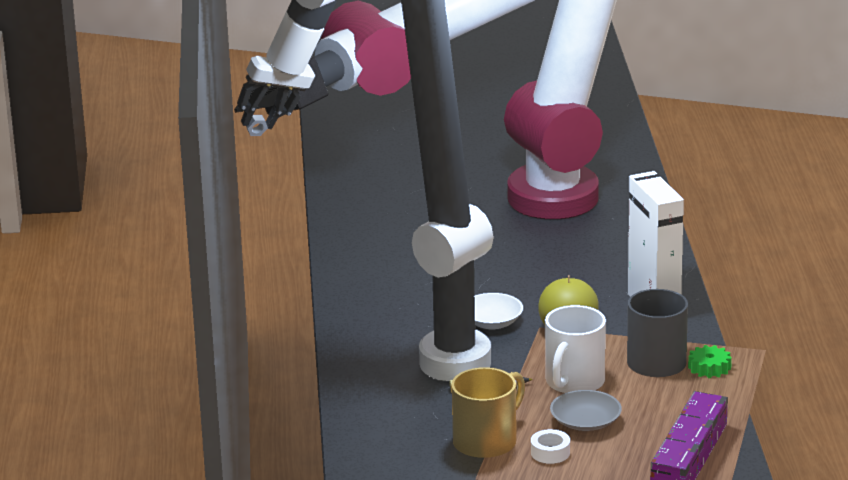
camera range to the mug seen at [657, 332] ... 332 cm
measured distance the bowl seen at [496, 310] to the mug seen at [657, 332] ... 28 cm
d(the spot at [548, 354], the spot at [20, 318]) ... 192 cm
